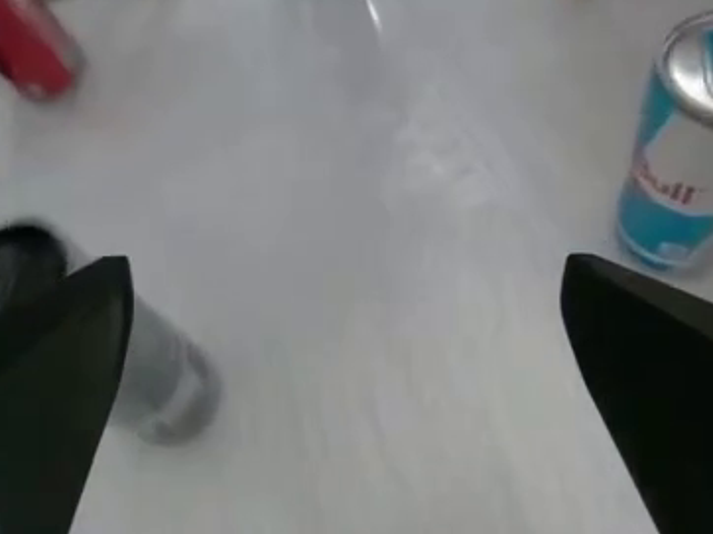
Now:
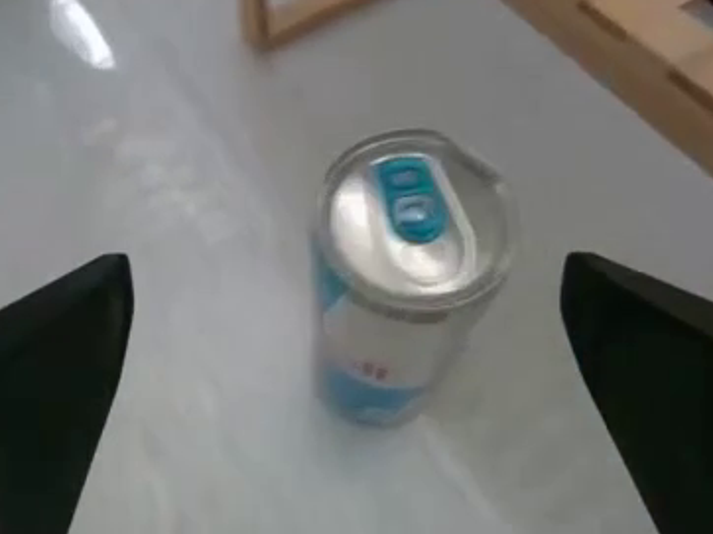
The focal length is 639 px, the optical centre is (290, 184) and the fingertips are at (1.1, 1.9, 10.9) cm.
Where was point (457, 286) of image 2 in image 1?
out of view
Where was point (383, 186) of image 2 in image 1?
out of view
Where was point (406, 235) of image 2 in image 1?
out of view
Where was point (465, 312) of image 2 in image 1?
out of view
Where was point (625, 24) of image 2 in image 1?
out of view
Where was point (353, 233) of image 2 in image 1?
[687, 74]
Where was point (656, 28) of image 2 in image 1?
out of view
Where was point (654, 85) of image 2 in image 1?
out of view
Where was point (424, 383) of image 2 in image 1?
out of view
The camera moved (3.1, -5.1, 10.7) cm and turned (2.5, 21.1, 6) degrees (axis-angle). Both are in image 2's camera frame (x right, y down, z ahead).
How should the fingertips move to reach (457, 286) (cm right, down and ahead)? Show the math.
In image 1: out of view, so can't triangulate
Estimated depth ~ 15.0 cm
Right of the camera = (x - centre x) * depth / focal length = (457 - 290) * 15.0 / 639 = 3.9 cm
Down from the camera = (y - centre y) * depth / focal length = (286 - 184) * 15.0 / 639 = 2.4 cm
From the fingertips = (right, down, depth) - fingertips = (3.9, 2.4, 15.0) - (1.1, 1.9, 10.9) = (2.8, 0.5, 4.1) cm
Between the fingers? no
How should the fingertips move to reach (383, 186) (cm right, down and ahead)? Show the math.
In image 1: out of view, so can't triangulate
Estimated depth ~ 16.3 cm
Right of the camera = (x - centre x) * depth / focal length = (383 - 290) * 16.3 / 639 = 2.4 cm
Down from the camera = (y - centre y) * depth / focal length = (186 - 184) * 16.3 / 639 = 0.1 cm
From the fingertips = (right, down, depth) - fingertips = (2.4, 0.1, 16.3) - (1.1, 1.9, 10.9) = (1.3, -1.8, 5.4) cm
Between the fingers? no
